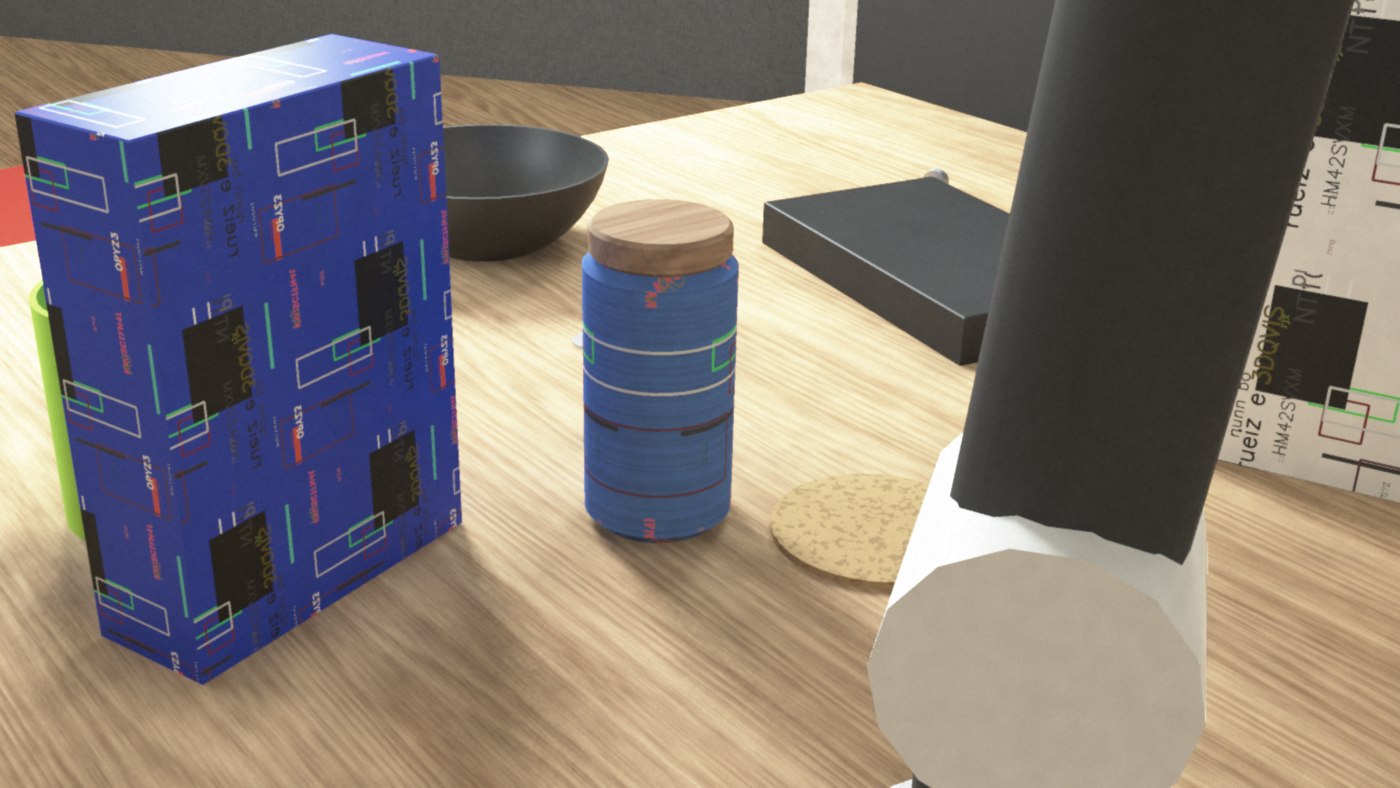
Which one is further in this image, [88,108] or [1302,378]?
[1302,378]

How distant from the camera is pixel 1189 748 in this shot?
1.321ft

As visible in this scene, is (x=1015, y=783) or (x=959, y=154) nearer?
(x=1015, y=783)

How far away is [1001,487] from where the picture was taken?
41.0 cm

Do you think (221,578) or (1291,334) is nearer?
(221,578)

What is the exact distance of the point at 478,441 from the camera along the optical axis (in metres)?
0.827

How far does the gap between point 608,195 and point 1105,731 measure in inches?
33.17

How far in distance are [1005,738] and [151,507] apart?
348 millimetres

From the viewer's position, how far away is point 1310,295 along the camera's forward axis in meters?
0.771

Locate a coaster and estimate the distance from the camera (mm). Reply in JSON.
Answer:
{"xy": [849, 527], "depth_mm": 747}

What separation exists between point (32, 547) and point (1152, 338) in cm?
54.3

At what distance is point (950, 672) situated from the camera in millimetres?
414

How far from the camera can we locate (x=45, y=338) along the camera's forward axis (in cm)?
68.9

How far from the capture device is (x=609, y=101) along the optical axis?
4233mm

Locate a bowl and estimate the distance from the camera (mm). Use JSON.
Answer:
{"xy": [512, 173], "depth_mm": 1148}

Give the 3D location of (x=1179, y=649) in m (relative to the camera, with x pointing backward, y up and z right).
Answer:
(-0.392, -0.063, 0.118)

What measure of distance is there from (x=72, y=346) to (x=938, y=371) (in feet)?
1.620

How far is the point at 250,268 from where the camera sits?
0.596m

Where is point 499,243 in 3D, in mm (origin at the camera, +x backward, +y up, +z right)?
(-1030, 97, -130)
